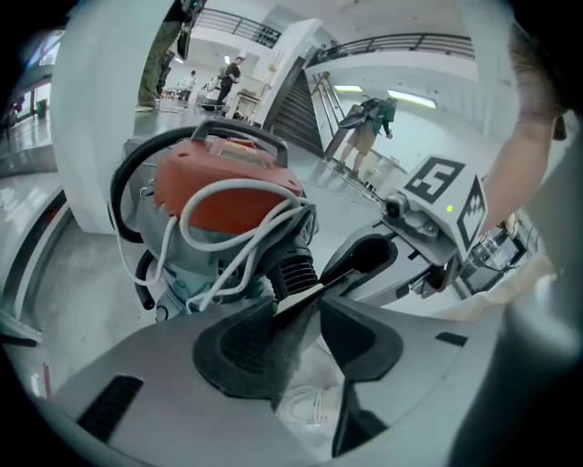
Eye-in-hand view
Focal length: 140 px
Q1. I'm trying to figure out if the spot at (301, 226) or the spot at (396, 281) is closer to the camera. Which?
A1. the spot at (396, 281)

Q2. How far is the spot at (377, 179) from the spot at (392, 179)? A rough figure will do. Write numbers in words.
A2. thirty centimetres

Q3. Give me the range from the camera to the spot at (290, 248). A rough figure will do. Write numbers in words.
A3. fifteen centimetres

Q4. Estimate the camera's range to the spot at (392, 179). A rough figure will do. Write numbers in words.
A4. two hundred thirty-three centimetres

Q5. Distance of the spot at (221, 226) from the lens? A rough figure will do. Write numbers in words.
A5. thirteen centimetres

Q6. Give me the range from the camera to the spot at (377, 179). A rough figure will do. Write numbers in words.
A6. two hundred fifty-three centimetres

